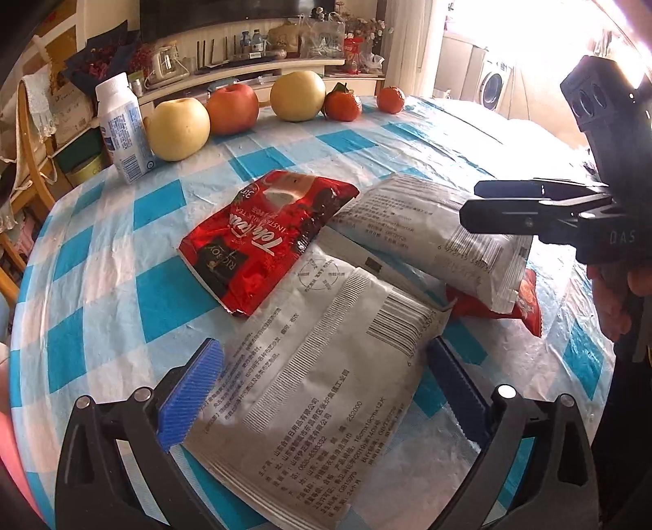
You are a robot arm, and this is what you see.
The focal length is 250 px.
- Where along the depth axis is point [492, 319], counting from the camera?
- 136 mm.
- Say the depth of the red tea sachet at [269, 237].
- 144 mm.
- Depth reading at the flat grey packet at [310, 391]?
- 100 mm.
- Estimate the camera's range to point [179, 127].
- 205 mm.
